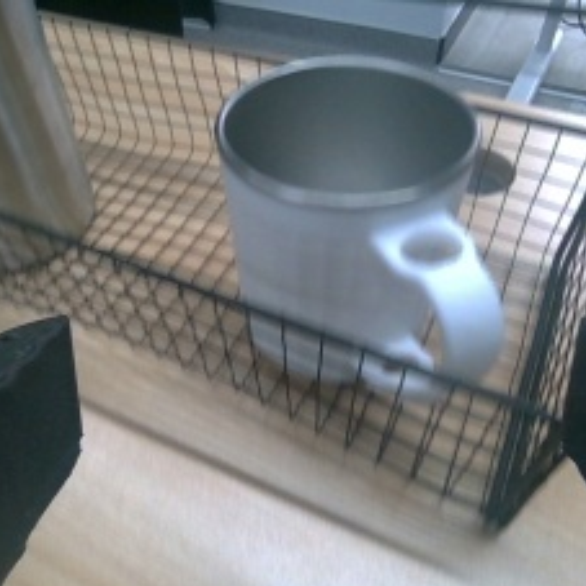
Scrolling through this picture from its upper end, which of the white handle or the cup do you come across first? -> the cup
If the white handle were pushed a little toward the right edge of the frame, would it get farther from the centre? -> yes
Trimming the image upward from its lower edge, which of the cup or the white handle is the first to be trimmed off? -> the white handle
Would nudging the camera rightward bring the white handle closer to the middle of the view? -> yes
